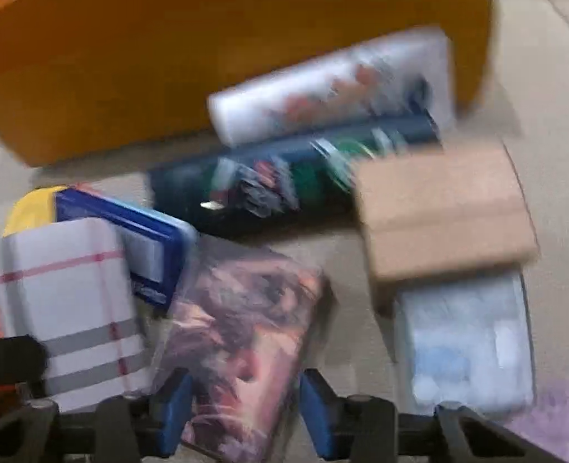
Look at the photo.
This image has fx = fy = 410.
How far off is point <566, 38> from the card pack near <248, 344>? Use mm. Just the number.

302

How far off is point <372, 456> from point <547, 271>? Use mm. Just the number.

144

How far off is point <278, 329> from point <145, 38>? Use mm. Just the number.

141

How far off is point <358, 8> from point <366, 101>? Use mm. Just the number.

44

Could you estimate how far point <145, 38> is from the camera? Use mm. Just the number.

169

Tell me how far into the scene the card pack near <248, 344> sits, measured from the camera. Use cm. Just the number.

15.7

